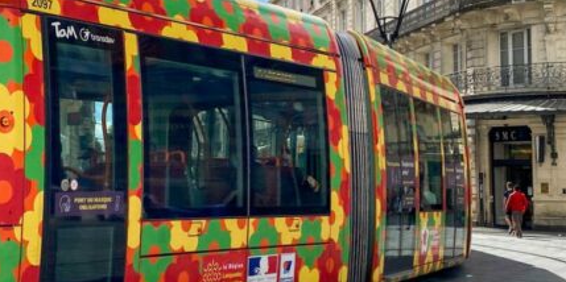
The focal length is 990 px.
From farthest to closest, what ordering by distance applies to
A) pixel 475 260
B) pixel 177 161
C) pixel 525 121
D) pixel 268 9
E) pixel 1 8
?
pixel 525 121 → pixel 475 260 → pixel 268 9 → pixel 177 161 → pixel 1 8

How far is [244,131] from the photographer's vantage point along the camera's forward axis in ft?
27.5

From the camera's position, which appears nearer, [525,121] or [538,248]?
[538,248]

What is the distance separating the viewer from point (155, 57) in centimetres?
748

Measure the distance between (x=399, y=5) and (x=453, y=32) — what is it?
694 centimetres

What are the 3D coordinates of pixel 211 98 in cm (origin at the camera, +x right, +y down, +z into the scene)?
(-58, -35, 802)

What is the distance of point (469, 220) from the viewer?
586 inches

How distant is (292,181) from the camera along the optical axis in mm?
8988

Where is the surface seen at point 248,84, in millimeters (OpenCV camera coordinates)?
(-299, -484, 8541)

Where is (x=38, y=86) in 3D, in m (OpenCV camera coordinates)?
(-1.61, -0.36, 6.43)

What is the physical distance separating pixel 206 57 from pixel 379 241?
11.9 ft

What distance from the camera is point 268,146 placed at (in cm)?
863

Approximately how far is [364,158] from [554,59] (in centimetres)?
2513

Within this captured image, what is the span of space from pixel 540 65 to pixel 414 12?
8274 mm

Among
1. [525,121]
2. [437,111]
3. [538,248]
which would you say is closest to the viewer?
[437,111]

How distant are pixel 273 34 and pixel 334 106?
3.84ft

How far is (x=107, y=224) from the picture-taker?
688 centimetres

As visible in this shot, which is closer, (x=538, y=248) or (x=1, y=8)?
(x=1, y=8)

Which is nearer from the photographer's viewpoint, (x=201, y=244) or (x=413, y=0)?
(x=201, y=244)

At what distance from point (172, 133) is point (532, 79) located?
28.3 meters

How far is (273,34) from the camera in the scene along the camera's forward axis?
29.8ft

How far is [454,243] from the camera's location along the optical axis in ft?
45.8

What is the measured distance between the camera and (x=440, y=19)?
37847 millimetres
